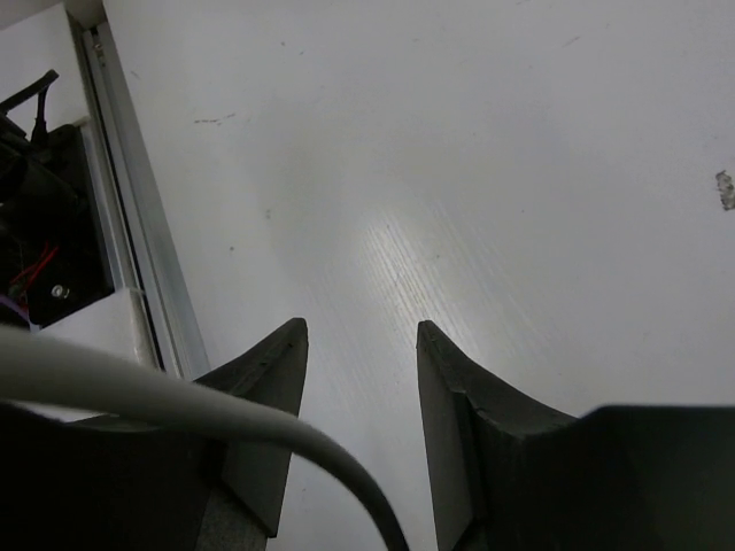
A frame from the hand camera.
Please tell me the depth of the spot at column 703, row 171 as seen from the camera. 31.8 cm
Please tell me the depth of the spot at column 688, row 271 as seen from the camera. 29.5 cm
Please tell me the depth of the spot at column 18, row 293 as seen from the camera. 37.8 cm
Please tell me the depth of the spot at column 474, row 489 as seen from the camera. 6.1 cm
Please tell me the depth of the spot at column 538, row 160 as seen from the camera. 34.4 cm
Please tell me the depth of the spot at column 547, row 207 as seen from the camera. 32.9 cm
